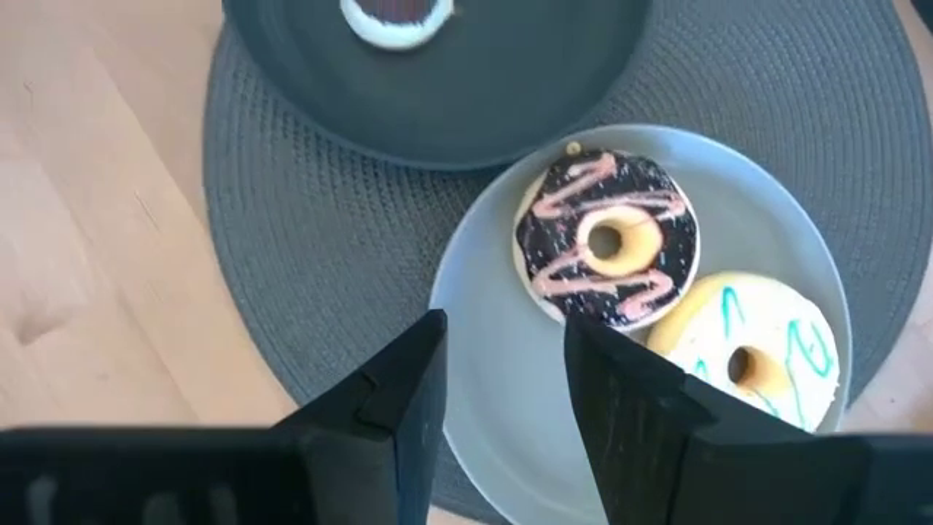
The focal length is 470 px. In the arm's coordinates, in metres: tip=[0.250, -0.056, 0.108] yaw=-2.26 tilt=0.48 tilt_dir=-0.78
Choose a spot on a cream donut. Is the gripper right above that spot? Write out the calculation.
Cream donut: at (744, 334)
Spot straight below the gripper: (476, 332)
Error right in the picture ≈ 0.114 m
Error up in the picture ≈ 0.000 m
Picture right, in the arm's axes = (cos(yaw), sin(yaw)) = (cos(-2.26), sin(-2.26)) = (-0.636, -0.772)
Picture up, in the arm's axes = (-sin(yaw), cos(yaw)) = (0.772, -0.636)
Move = error right × picture right + error up × picture up = 0.114 × (-0.636, -0.772) + 0.000 × (0.772, -0.636) = (-0.073, -0.088) m
Goal = tip + move = (0.250, -0.056) + (-0.073, -0.088) = (0.177, -0.144) m
Distance to move = √((-0.073)² + (-0.088)²) = 0.114 m
Lined up (within 0.02 m)? 0.114 ≥ 0.02, so no
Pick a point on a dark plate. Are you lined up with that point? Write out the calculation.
Dark plate: at (455, 104)
Spot straight below the gripper: (476, 332)
Error right in the picture ≈ -0.011 m
Error up in the picture ≈ 0.108 m
Picture right, in the arm's axes = (cos(yaw), sin(yaw)) = (cos(-2.26), sin(-2.26)) = (-0.636, -0.772)
Picture up, in the arm's axes = (-sin(yaw), cos(yaw)) = (0.772, -0.636)
Move = error right × picture right + error up × picture up = -0.011 × (-0.636, -0.772) + 0.108 × (0.772, -0.636) = (0.090, -0.060) m
Goal = tip + move = (0.250, -0.056) + (0.090, -0.060) = (0.340, -0.116) m
Distance to move = √(0.090² + (-0.060)²) = 0.108 m
Lined up (within 0.02 m)? 0.108 ≥ 0.02, so no
